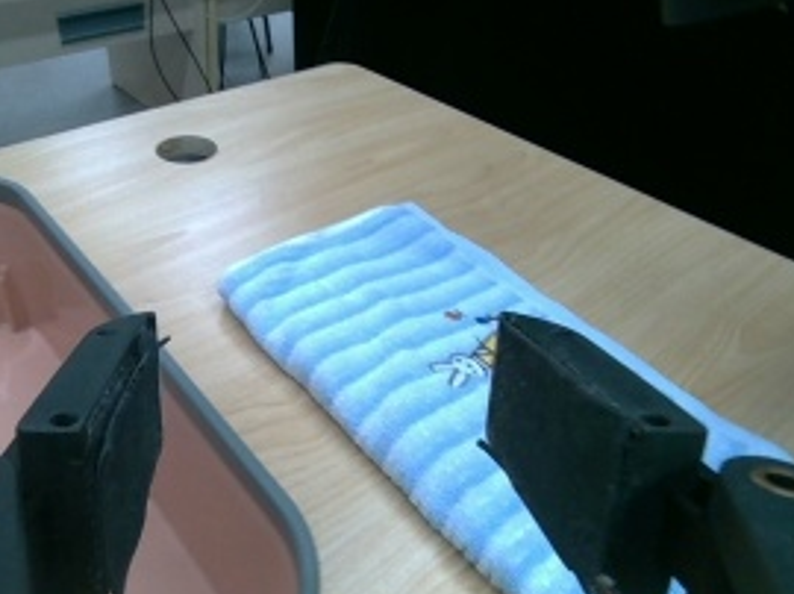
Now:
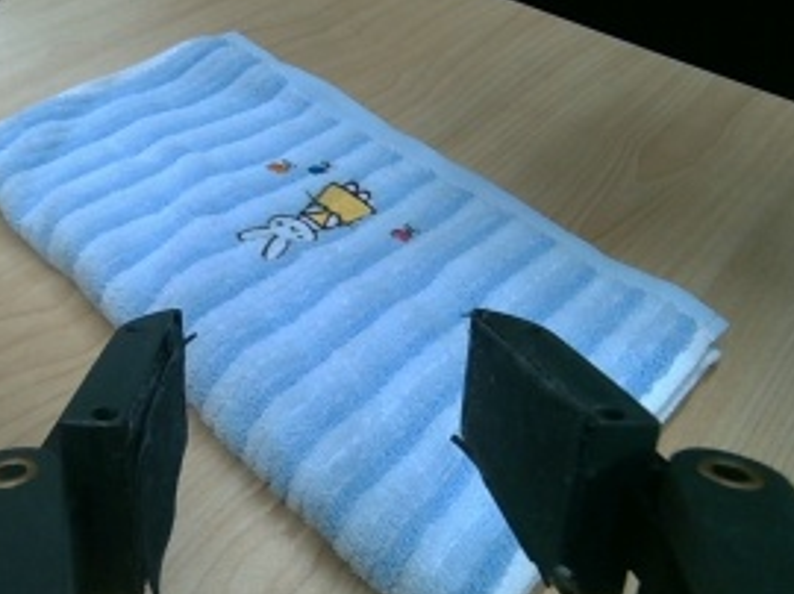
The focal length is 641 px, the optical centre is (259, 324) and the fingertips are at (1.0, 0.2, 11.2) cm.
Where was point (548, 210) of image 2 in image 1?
[664, 370]
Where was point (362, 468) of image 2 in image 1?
[536, 545]
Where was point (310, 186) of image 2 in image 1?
[478, 333]
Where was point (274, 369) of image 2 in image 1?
[467, 468]
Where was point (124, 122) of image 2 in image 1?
[334, 267]
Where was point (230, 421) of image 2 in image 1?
[436, 503]
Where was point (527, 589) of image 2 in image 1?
out of view
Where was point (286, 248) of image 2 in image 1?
[466, 380]
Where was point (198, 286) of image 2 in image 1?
[407, 402]
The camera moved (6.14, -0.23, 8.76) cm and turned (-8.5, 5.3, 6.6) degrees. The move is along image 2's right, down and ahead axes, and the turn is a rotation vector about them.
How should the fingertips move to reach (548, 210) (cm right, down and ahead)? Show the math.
In image 1: (664, 370)
Lens distortion: small, but the shift is too small to rely on once the turn is undone
Depth by eye ≈ 26.8 cm
Right of the camera = (x − centre x) × depth / focal length = (548 − 259) × 26.8 / 641 = 12.1 cm
Down from the camera = (y − centre y) × depth / focal length = (210 − 324) × 26.8 / 641 = -4.8 cm
Offset = (right, down, depth) − fingertips = (12.1, -4.8, 26.8) − (1.0, 0.2, 11.2) = (11.1, -5.0, 15.6) cm
If I closed now, would that point be between the fingertips? no
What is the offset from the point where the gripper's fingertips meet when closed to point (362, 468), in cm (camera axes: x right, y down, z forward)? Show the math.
In image 1: (536, 545)
Lens distortion: small
Without the rotation = (536, 545) rotated by (8.5, -5.3, -6.6) degrees = (476, 410)
Parallax in x = 476 − 362 = 114 px
Pixels from centre = 476 − 259 = 217 px
Depth = (focal length × move right − pixels from centre × move ahead) / parallax = (641 × 6.14 − 217 × 8.76) / 114 = (3935.74 − 1900.92) / 114 = 2034.82 / 114 = 17.8 cm
Right of the camera = (x − centre x) × depth / focal length = (362 − 259) × 17.8 / 641 = 2.9 cm
Down from the camera = (y − centre y) × depth / focal length = (468 − 324) × 17.8 / 641 = 4.0 cm
Offset = (right, down, depth) − fingertips = (2.9, 4.0, 17.8) − (1.0, 0.2, 11.2) = (1.9, 3.8, 6.6) cm
If I closed now, would that point be between the fingertips? no
